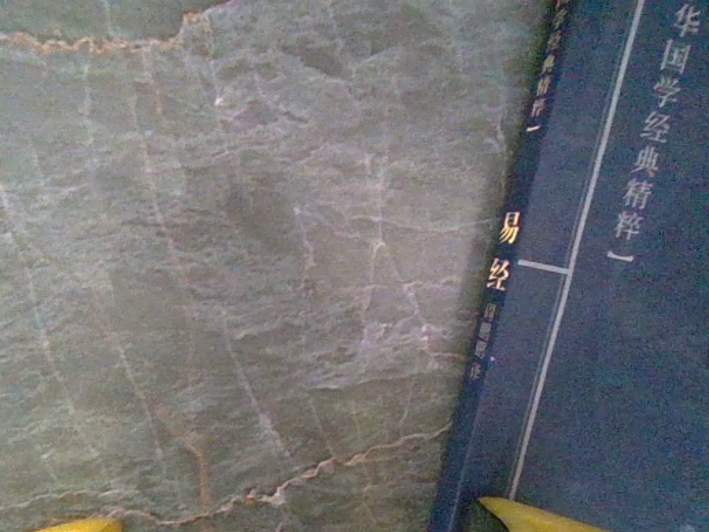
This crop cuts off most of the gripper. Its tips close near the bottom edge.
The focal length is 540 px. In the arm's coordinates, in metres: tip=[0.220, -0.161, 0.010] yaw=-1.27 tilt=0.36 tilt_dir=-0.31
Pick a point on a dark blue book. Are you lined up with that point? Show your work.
Dark blue book: at (598, 414)
Spot straight below the gripper: (300, 520)
Error right in the image ~ 0.049 m
Error up in the image ~ 0.020 m
Image right, in the arm's axes = (cos(yaw), sin(yaw)) = (cos(-1.27), sin(-1.27)) = (0.296, -0.955)
Image up, in the arm's axes = (-sin(yaw), cos(yaw)) = (0.955, 0.296)
Move = error right * image right + error up * image up = 0.049 * (0.296, -0.955) + 0.020 * (0.955, 0.296) = (0.034, -0.041) m
Goal = tip + move = (0.220, -0.161) + (0.034, -0.041) = (0.254, -0.202) m
Distance to move = sqrt(0.034**2 + (-0.041)**2) = 0.053 m
Lined up (within 0.02 m)? 0.053 >= 0.02, so no
